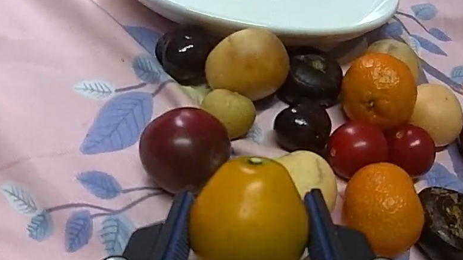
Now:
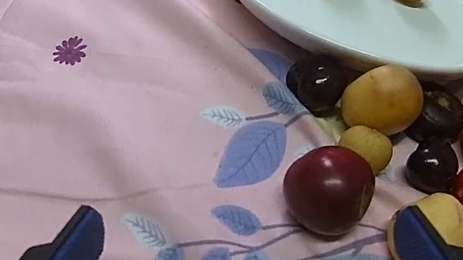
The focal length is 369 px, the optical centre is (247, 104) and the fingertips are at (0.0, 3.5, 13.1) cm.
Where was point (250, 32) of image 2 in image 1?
[127, 9]
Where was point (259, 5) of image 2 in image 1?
out of view
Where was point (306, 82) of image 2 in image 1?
[170, 52]
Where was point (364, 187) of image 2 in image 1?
[214, 145]
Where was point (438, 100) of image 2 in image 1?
[312, 63]
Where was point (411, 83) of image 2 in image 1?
[273, 45]
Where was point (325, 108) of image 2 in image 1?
[192, 76]
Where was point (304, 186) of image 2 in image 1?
[155, 148]
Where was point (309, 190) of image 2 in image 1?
[160, 151]
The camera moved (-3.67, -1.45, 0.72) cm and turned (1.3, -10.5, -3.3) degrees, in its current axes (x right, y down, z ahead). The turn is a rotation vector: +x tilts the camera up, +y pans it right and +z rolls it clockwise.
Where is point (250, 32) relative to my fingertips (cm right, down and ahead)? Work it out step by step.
Same point in image 1: (127, 9)
Lens distortion: too large to triangulate
Depth ≈ 25.6 cm
Right of the camera = (x − centre x) × depth ÷ focal length = (250 − 247) × 25.6 ÷ 369 = 0.2 cm
Down from the camera = (y − centre y) × depth ÷ focal length = (32 − 104) × 25.6 ÷ 369 = -5.0 cm
From the fingertips = (right, down, depth) − fingertips = (0.2, -5.0, 25.6) − (0.0, 3.5, 13.1) = (0.2, -8.5, 12.5) cm
Between the fingers? no
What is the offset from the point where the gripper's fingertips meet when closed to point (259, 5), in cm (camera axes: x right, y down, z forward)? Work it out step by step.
Same point in image 1: out of view, so can't triangulate
Depth ≈ 21.6 cm
Right of the camera ≈ 0.7 cm
Down from the camera ≈ -6.0 cm
From the fingertips = (right, down, depth) − fingertips = (0.7, -6.0, 21.6) − (0.0, 3.5, 13.1) = (0.7, -9.5, 8.5) cm
Between the fingers? no
